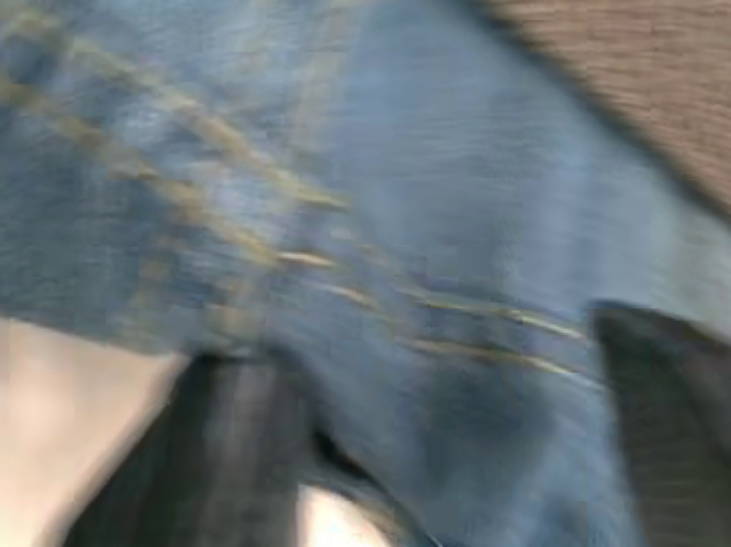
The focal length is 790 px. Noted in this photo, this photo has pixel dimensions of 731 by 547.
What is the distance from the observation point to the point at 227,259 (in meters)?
0.085

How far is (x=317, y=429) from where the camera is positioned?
0.096 meters

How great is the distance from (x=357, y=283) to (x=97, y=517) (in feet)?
0.137

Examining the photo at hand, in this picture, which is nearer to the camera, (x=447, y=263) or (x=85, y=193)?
(x=85, y=193)

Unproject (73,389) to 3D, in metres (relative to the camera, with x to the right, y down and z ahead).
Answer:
(-0.033, 0.013, 0.089)

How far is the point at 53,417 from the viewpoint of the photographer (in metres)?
0.091

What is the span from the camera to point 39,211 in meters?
0.078

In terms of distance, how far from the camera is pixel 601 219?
113 mm

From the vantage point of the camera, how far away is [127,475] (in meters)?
0.069

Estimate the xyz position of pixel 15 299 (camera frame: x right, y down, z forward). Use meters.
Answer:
(-0.036, 0.003, 0.082)

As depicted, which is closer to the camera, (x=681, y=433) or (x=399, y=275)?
(x=681, y=433)

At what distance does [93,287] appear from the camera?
0.269 ft

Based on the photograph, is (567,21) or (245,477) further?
(567,21)

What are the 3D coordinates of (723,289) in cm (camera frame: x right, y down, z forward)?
(5.7, 0.3, 12.2)

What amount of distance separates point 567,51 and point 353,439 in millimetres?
61

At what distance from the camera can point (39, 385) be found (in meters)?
0.089

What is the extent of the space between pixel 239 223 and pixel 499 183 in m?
0.040

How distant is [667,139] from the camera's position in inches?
4.51

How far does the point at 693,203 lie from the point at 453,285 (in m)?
0.044

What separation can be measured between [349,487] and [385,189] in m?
0.040

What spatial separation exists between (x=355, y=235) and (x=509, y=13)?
38 mm
